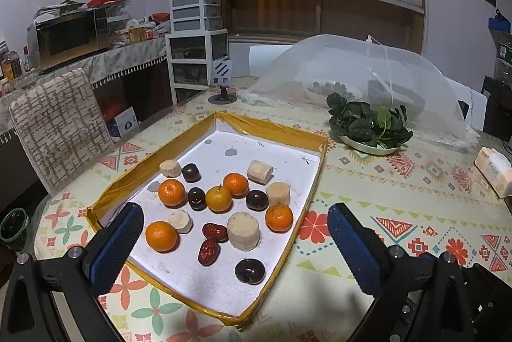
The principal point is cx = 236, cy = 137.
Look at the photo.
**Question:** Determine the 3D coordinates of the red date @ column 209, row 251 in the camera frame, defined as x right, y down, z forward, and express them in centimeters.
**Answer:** (-2.8, 11.5, 20.6)

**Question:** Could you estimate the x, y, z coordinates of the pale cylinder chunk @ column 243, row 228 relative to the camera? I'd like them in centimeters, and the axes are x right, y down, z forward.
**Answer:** (0.7, 9.0, 21.5)

